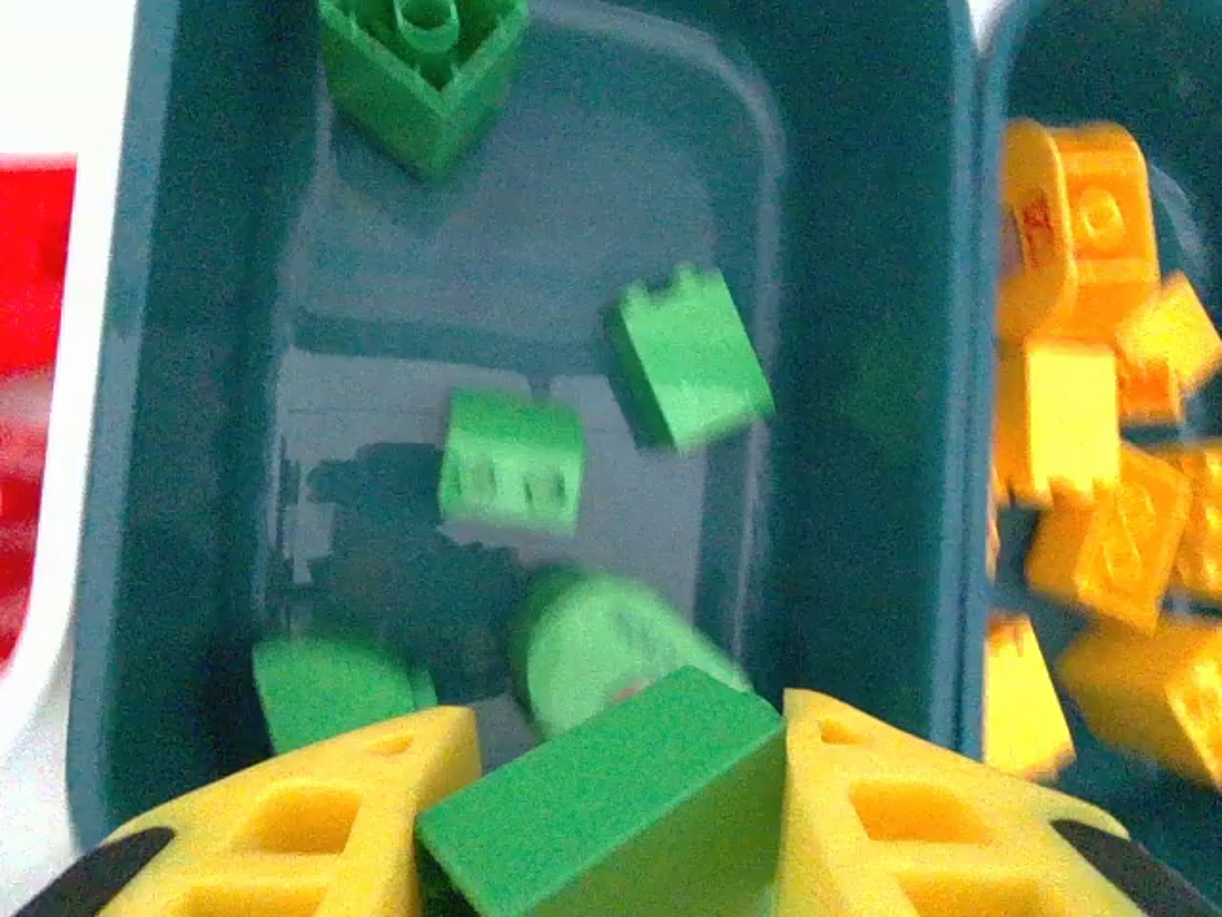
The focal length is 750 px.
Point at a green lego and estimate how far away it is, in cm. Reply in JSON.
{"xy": [613, 797], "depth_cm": 6.5}
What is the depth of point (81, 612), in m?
0.115
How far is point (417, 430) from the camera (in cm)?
19.1
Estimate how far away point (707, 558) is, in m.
0.211
